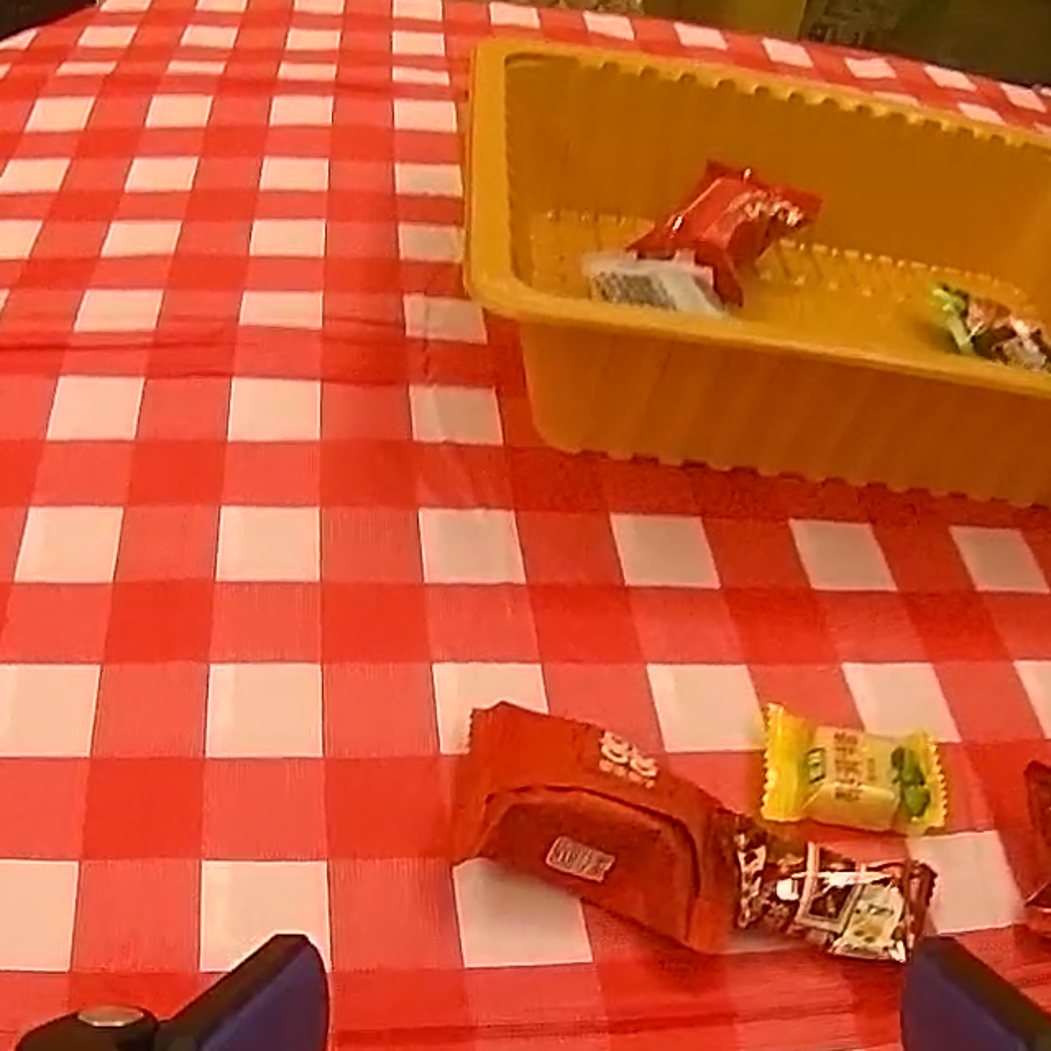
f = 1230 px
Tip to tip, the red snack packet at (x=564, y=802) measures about 6.4 cm.
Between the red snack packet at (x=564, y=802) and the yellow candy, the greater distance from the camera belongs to the yellow candy.
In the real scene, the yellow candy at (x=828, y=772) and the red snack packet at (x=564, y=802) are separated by 7.2 cm, point to point.
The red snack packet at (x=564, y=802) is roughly 3.5 cm across.
